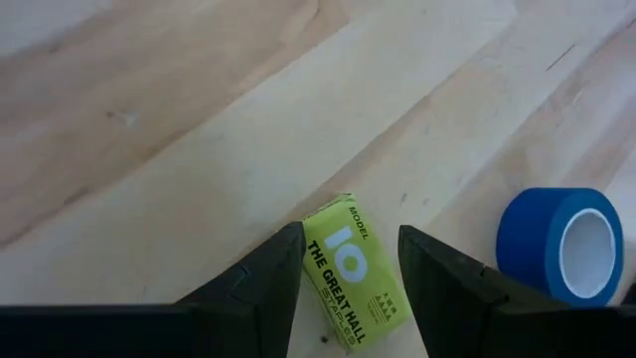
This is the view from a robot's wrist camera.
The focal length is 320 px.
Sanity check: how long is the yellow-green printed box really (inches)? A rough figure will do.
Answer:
2 inches
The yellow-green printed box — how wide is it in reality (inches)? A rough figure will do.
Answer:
1 inch
